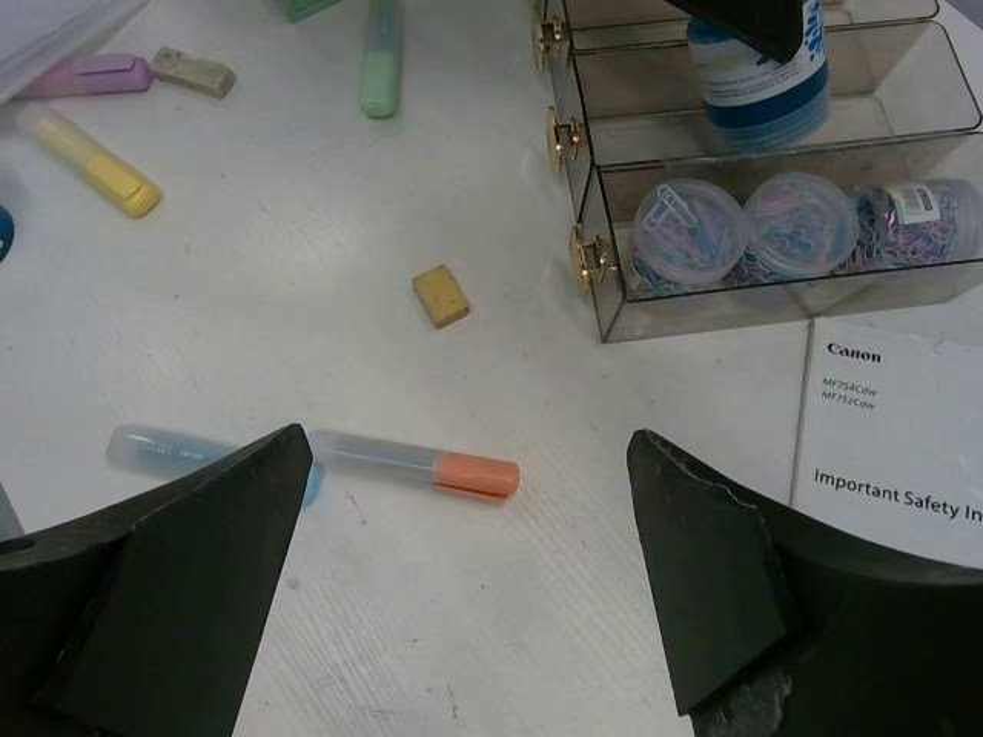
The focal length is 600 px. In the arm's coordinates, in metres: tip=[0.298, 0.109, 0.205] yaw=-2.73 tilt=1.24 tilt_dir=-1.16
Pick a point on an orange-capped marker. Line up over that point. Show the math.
Orange-capped marker: at (417, 461)
Going straight down, the gripper lands at: (476, 527)
Offset right in the image ≈ -0.031 m
Offset up in the image ≈ 0.033 m
Image right, in the arm's axes = (cos(yaw), sin(yaw)) = (cos(-2.73), sin(-2.73)) = (-0.916, -0.400)
Image up, in the arm's axes = (-sin(yaw), cos(yaw)) = (0.400, -0.916)
Move = offset right * image right + offset up * image up = -0.031 * (-0.916, -0.400) + 0.033 * (0.400, -0.916) = (0.042, -0.018) m
New position = tip + move = (0.298, 0.109) + (0.042, -0.018) = (0.340, 0.091) m
Length of the move = sqrt(0.042^2 + (-0.018)^2) = 0.046 m
Lined up before moving (within 0.02 m)? 0.046 >= 0.02, so no
